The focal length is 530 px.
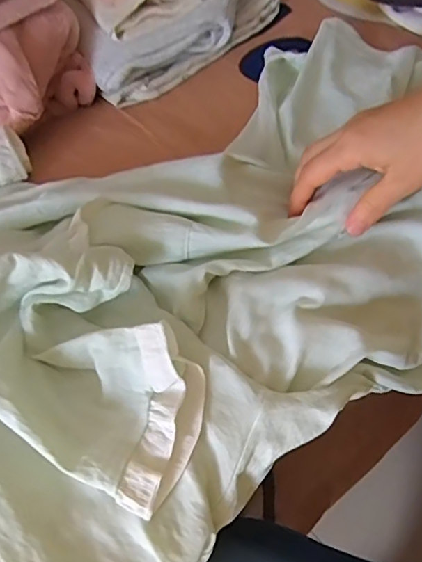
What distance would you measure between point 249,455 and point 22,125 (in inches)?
13.71

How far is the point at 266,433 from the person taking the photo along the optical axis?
0.354 metres

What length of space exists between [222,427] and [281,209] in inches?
7.22

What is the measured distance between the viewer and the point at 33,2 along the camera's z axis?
484 mm

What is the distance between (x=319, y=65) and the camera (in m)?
0.487

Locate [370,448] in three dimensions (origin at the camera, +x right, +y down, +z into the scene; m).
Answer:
(0.181, 0.191, 0.564)

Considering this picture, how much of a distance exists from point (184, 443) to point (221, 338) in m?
0.084

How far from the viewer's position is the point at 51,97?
0.559 m

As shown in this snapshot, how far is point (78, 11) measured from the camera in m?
0.554

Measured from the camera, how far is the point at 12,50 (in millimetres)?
484

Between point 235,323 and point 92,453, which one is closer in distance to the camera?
point 92,453

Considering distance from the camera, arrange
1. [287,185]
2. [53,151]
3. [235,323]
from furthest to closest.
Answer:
[53,151], [287,185], [235,323]

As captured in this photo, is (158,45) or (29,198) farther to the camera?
(158,45)

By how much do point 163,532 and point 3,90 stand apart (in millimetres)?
383

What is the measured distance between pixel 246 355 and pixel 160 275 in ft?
0.290

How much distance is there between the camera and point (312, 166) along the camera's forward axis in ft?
1.271

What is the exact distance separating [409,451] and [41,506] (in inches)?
23.81

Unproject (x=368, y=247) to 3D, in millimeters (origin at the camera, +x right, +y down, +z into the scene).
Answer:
(125, -25, 410)

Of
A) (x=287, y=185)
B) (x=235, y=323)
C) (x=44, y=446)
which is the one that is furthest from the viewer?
(x=287, y=185)

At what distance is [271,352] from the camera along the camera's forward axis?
1.244 feet

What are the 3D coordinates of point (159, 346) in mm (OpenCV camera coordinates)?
(-31, 44, 348)

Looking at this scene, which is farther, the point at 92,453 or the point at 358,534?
the point at 358,534

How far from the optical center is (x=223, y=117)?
518mm
